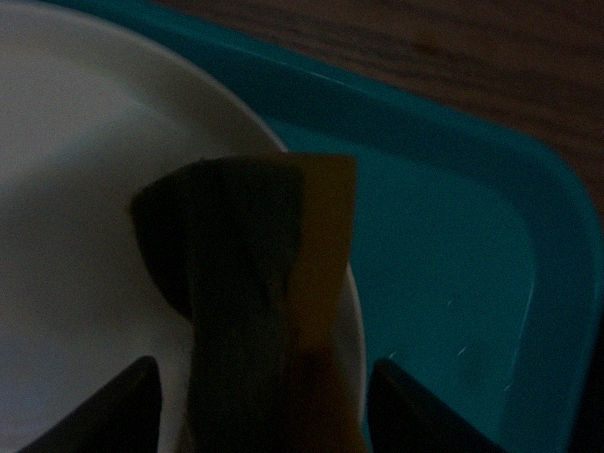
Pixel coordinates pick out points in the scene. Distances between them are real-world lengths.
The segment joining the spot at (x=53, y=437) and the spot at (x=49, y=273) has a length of 0.069 m.
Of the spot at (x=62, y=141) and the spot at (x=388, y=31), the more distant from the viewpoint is the spot at (x=388, y=31).
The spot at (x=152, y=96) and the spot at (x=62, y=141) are 0.028 m apart.
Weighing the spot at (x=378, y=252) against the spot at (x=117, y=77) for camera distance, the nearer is the spot at (x=117, y=77).
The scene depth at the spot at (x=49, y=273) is 0.116 m.
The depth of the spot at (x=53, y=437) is 0.058 m.
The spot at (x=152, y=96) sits 0.117 m from the camera.
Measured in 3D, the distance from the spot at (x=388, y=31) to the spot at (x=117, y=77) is 0.087 m.
